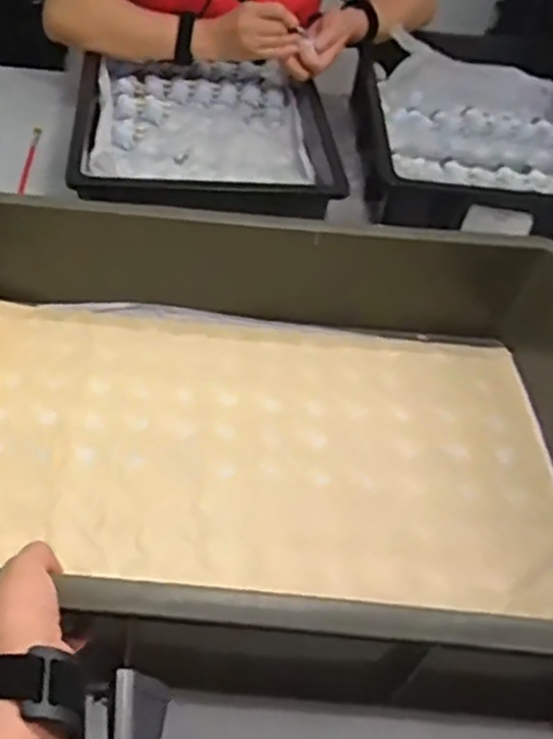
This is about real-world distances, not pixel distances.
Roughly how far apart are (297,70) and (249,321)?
0.406 m

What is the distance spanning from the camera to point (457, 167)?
94.4 centimetres

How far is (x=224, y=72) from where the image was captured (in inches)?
42.70

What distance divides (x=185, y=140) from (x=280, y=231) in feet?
1.040

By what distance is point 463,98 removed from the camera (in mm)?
1078

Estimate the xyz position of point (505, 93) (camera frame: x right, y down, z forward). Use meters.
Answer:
(0.321, -0.394, 1.084)

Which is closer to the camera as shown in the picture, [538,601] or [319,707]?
[319,707]

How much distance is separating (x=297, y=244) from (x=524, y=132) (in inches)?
19.65

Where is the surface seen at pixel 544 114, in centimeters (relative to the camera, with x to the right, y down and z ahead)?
(36.5, -35.4, 106.2)

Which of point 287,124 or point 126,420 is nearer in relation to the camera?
point 126,420

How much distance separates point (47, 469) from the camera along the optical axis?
59.7 cm

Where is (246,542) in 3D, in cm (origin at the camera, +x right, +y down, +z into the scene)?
(-2.5, 13.6, 58.2)

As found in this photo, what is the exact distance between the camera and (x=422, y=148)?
97.7 cm

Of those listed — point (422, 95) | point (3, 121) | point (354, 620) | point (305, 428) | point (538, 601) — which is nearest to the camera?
point (354, 620)

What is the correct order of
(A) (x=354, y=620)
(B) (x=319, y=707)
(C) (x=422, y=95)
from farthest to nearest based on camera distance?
(C) (x=422, y=95) > (B) (x=319, y=707) > (A) (x=354, y=620)

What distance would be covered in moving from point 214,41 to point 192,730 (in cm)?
89.1

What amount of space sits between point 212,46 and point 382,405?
64.6 centimetres

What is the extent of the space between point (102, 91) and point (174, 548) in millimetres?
640

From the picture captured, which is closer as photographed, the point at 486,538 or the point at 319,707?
the point at 319,707

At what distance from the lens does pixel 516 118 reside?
1069 mm

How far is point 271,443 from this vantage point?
0.652 metres

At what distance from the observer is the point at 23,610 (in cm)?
34.9

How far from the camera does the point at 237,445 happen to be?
2.118 ft
